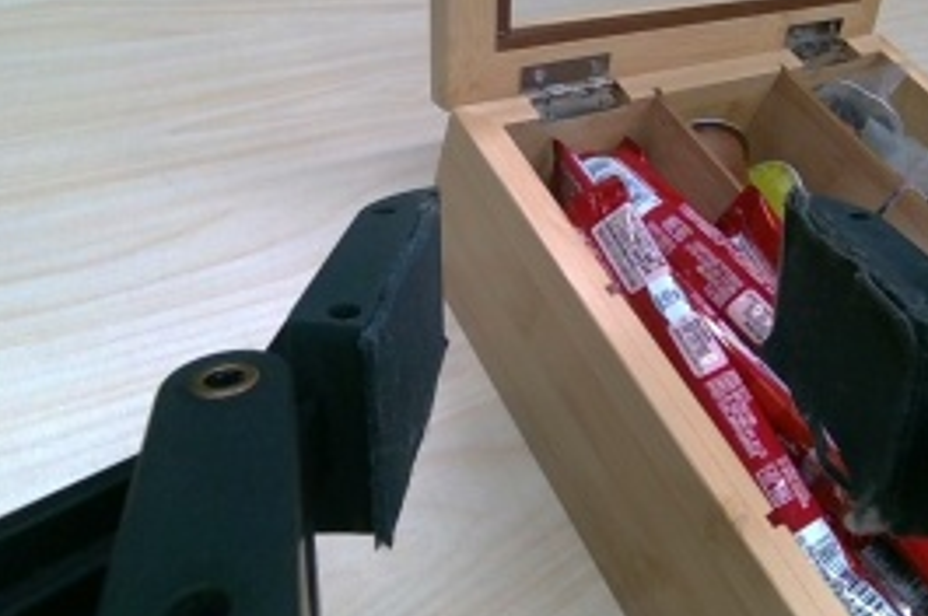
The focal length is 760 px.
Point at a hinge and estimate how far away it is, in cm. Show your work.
Pixel: (572, 89)
Opposite edges: (568, 59), (577, 114)
Span in the image = √((577 - 568)² + (114 - 59)²) = 56 px
Real span ≈ 2.0 cm
Depth = focal length · real span / span in the image = 760 · 2.0 / 56 = 27.1 cm
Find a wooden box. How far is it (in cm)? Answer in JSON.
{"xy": [705, 572], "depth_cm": 18.7}
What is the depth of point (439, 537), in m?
0.23
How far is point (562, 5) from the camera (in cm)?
26.4
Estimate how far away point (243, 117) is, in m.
0.32
